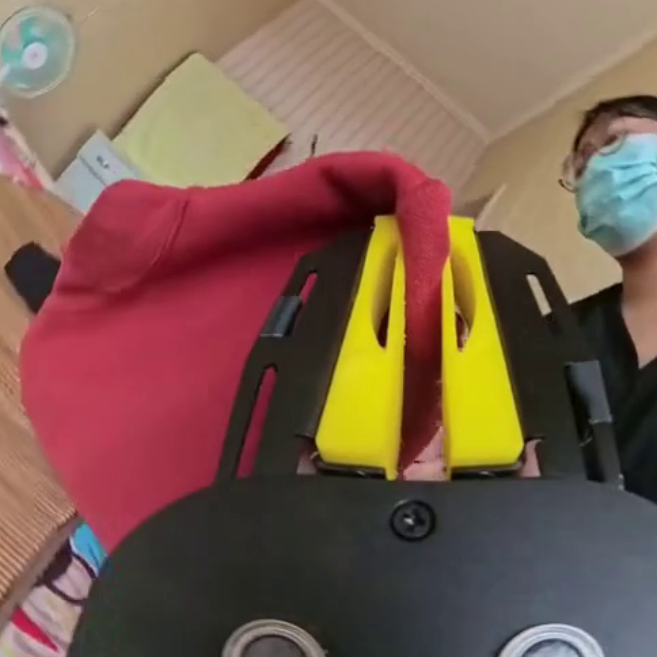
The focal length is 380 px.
**I'm wondering how far the surface at (547, 356) is from the surface at (219, 52). In m, please. Roughly is fine.**
Roughly 4.1 metres

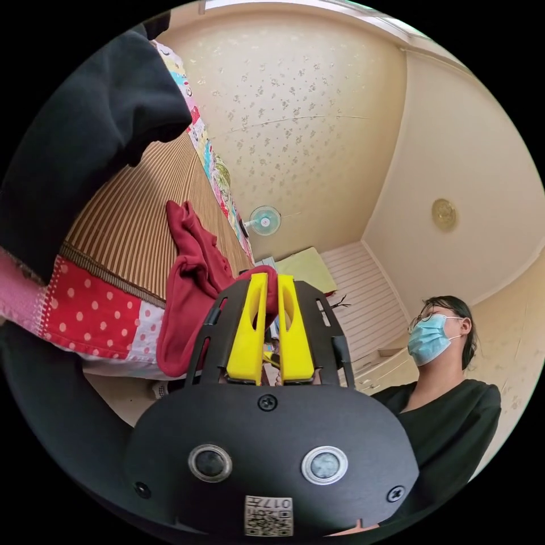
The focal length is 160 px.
**I'm wondering how far the surface at (372, 199) is from the fan at (264, 220). In m, please. Roughly is fine.**
Roughly 2.5 metres

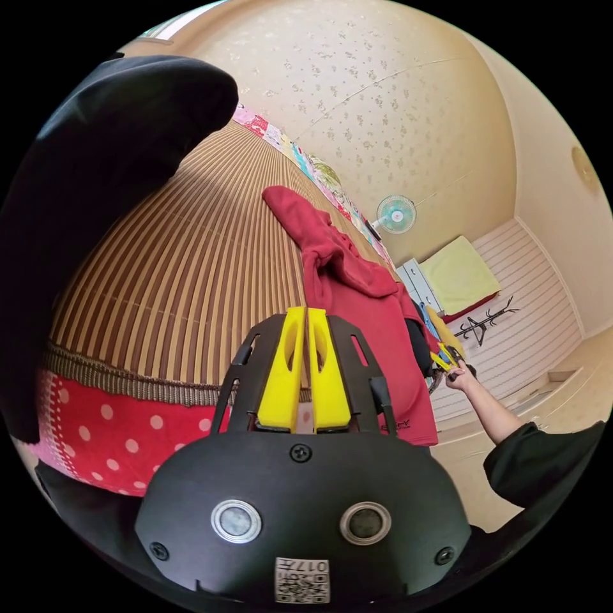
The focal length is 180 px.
**I'm wondering how far the striped mat at (191, 256) is from the red long sleeve at (360, 301). In m, please. Roughly is fine.**
Roughly 0.4 metres

